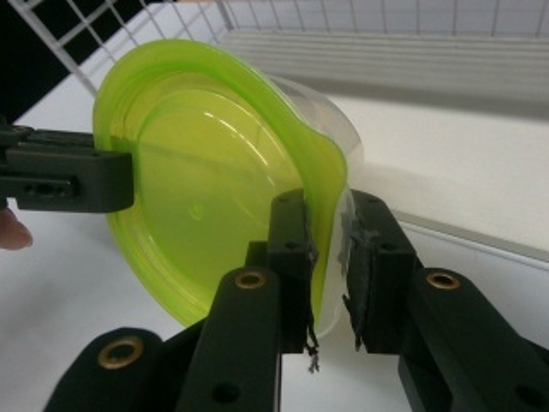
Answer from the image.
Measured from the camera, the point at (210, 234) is one hundred thirty-nine millimetres away.
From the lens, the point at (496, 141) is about one hundred ninety-eight millimetres away.
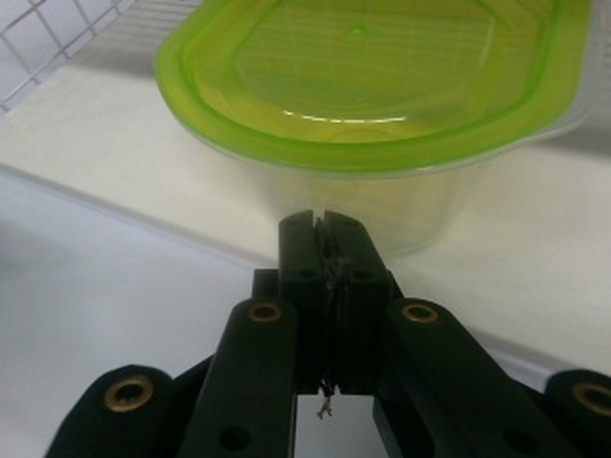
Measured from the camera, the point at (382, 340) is seventy-seven millimetres away.
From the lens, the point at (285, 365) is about sixty-two millimetres away.
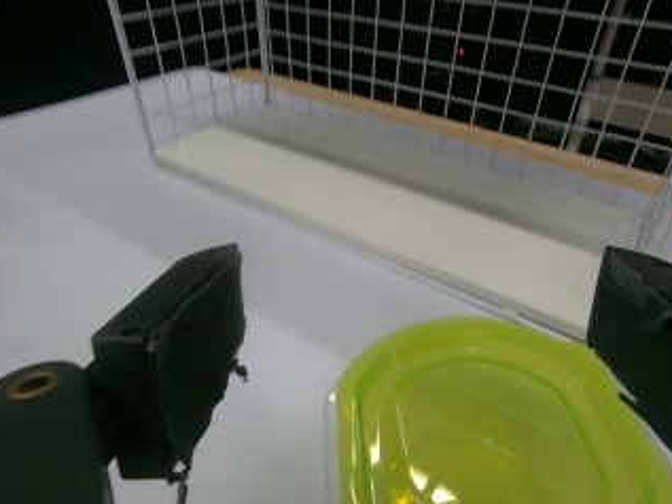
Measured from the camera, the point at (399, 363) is one hundred seventy-five millimetres away.
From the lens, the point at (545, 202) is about three hundred fifty-seven millimetres away.
